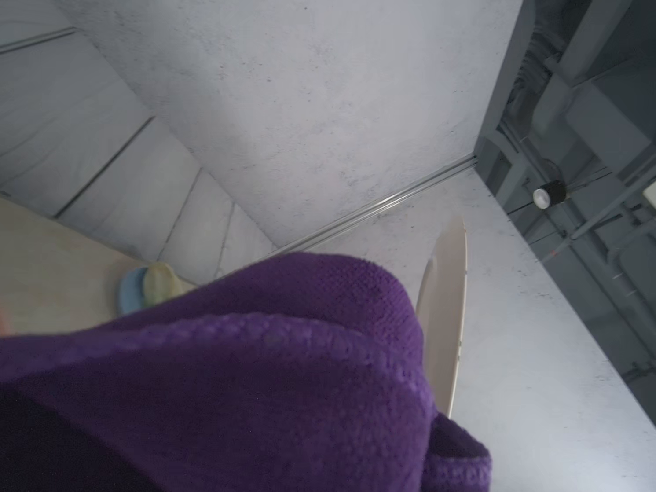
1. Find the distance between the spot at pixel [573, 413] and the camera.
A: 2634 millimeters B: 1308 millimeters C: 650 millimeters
C
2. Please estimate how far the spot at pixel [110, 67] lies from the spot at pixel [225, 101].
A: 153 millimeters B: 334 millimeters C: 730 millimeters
A
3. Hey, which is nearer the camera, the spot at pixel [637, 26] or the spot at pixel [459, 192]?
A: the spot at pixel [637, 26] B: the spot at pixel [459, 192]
B
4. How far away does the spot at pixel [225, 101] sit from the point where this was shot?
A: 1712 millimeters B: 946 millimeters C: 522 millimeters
C
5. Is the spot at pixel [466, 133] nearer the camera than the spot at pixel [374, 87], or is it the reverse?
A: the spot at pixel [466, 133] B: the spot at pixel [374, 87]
B
